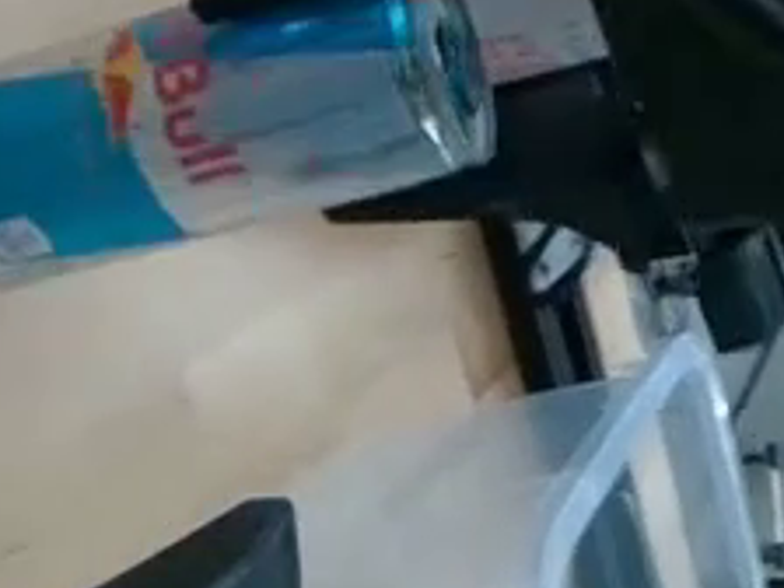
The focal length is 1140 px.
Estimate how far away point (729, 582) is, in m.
0.463
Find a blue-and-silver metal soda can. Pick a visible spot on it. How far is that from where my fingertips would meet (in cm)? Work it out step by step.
Where the fingertips would meet: pixel (631, 554), depth ≈ 10.9 cm
Blue-and-silver metal soda can: pixel (169, 127), depth ≈ 23.8 cm
Ahead = object depth − fingertip depth = 23.8 − 10.9 = 12.9 cm
Right of the fingertips ≈ -8.4 cm
Down from the fingertips ≈ -6.7 cm
Total distance = √(ahead² + right² + down²) = √(12.9² + (-8.4)² + (-6.7)²) = 16.8 cm
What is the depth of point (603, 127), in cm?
26.5
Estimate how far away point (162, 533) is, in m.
0.370
